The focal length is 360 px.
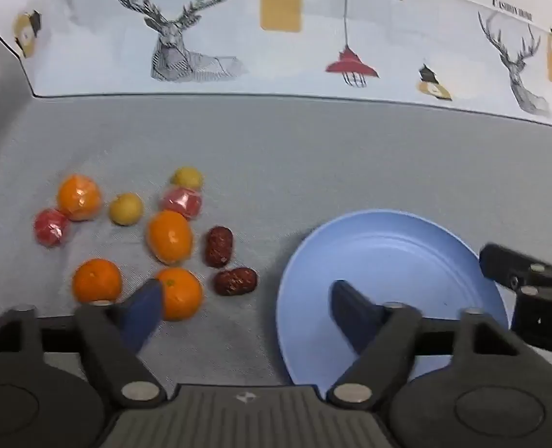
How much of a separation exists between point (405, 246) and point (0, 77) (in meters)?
0.433

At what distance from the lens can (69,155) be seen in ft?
1.043

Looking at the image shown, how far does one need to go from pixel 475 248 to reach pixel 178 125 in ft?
1.111

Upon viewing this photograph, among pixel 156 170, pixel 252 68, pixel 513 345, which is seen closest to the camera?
pixel 513 345

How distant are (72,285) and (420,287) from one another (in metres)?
0.277

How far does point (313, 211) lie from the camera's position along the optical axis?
329mm

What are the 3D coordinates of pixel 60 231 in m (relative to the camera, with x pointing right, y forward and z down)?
(-0.171, 0.252, 0.008)

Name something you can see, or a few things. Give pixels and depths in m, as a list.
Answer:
- light blue plate (396, 257): 0.301 m

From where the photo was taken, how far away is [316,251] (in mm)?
278

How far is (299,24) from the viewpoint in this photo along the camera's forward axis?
1.514ft

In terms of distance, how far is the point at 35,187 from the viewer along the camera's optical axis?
28.9 centimetres

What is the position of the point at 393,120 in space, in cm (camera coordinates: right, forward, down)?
(15.2, 43.3, -13.1)

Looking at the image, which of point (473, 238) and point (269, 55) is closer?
point (473, 238)

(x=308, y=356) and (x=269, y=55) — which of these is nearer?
(x=308, y=356)

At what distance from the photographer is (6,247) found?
24.9 centimetres

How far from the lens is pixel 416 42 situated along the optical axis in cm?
49.6

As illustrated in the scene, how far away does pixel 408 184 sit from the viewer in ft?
1.202

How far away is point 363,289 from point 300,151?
0.164 metres
